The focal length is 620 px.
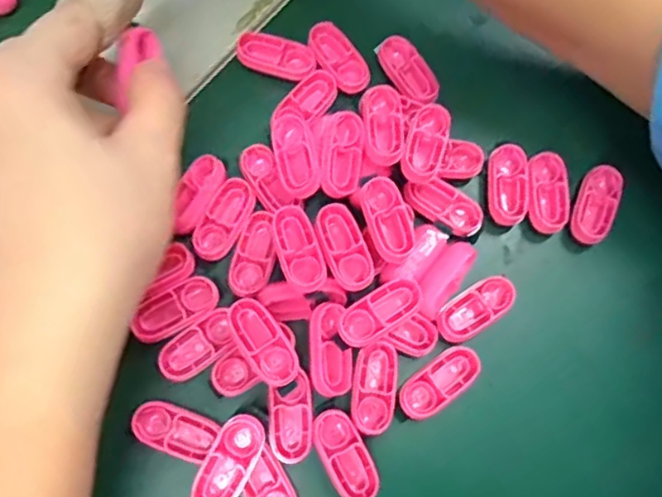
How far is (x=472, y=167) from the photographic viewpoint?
0.263 metres

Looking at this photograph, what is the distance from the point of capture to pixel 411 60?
10.67 inches

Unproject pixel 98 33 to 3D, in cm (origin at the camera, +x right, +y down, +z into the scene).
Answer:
(-7.5, -6.9, 20.2)

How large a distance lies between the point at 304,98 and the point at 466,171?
0.075m

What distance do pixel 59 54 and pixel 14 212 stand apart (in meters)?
0.050

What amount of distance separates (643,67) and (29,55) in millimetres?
207

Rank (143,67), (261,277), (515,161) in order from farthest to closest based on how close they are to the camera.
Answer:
1. (515,161)
2. (261,277)
3. (143,67)

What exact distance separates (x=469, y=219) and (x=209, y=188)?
106mm

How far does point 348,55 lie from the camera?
0.879ft

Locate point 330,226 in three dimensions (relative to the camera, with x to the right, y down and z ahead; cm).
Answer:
(0.0, -0.8, 23.8)

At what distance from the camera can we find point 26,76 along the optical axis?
0.572 ft

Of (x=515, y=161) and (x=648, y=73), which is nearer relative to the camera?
(x=648, y=73)

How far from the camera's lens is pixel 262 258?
0.242 meters

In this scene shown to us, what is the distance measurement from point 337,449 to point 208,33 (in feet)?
0.611

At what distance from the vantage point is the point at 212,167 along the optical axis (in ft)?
0.818

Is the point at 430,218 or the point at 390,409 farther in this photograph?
the point at 430,218

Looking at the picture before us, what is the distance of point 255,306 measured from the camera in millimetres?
227

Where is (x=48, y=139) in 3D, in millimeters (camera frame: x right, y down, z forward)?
(-78, -30, 172)

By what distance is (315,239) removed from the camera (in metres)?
0.232

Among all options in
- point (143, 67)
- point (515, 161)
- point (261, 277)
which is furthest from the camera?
point (515, 161)

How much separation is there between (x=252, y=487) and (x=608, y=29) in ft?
0.679

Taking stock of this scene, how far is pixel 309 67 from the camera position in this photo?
0.875 ft

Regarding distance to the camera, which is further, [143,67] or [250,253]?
[250,253]
